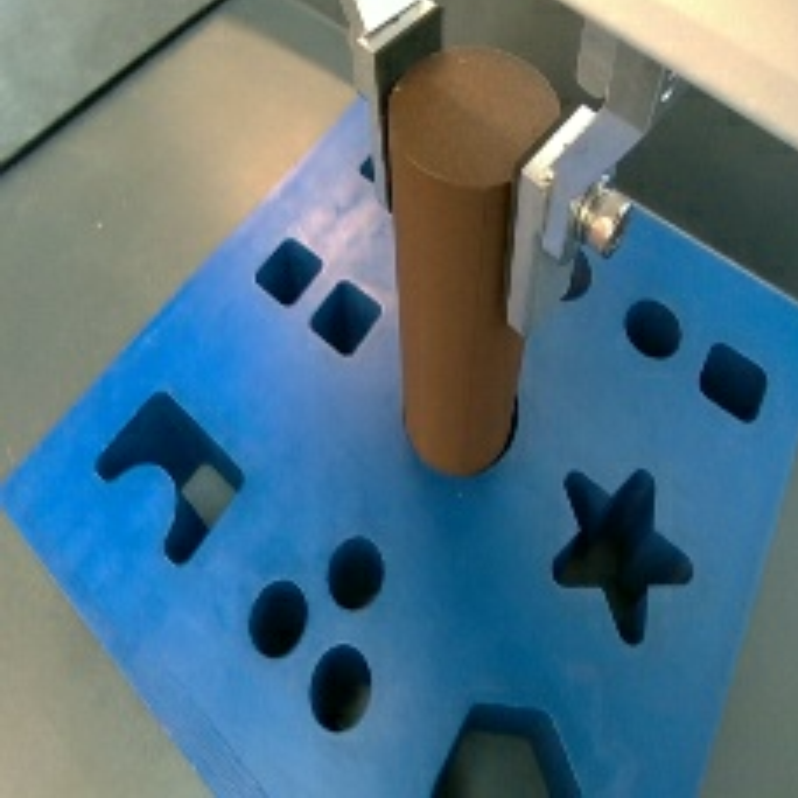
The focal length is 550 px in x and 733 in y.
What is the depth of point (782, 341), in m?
0.22
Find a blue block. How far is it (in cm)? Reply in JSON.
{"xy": [323, 610], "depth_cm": 17.4}
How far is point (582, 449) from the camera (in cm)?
19.8
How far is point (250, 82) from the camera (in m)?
0.38
